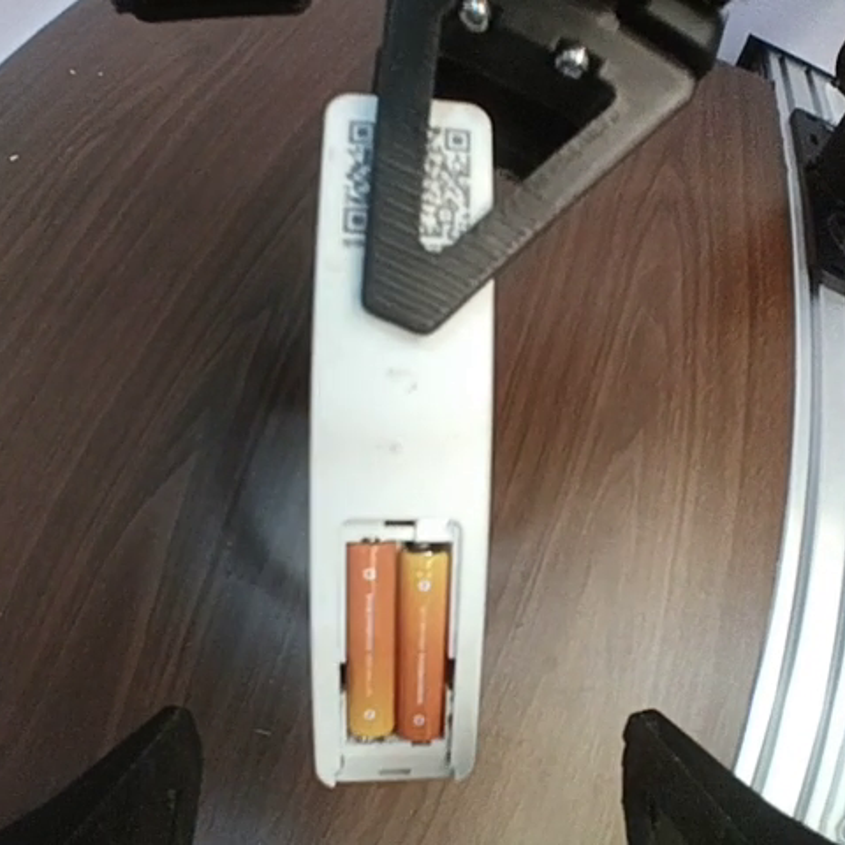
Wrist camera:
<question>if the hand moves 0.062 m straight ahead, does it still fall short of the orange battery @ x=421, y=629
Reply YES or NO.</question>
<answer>NO.</answer>
